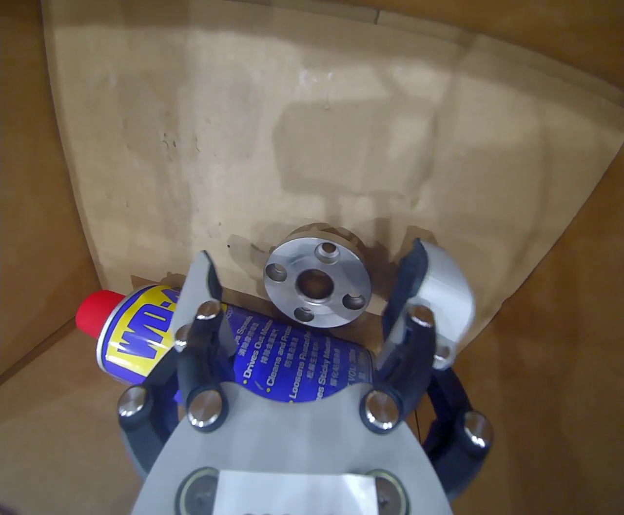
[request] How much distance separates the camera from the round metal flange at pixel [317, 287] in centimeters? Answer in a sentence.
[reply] I'd say 12.8 cm.
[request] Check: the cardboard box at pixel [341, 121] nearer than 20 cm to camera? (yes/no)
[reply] yes
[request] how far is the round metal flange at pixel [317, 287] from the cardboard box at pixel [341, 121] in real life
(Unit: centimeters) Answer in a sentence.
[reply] That's roughly 8.2 cm.
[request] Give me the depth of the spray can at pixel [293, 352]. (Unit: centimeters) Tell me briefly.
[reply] About 13.2 cm from the camera.
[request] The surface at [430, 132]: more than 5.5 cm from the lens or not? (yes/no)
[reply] yes
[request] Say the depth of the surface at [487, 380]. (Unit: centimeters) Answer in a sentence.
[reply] The camera is 11.5 cm from the surface at [487, 380].
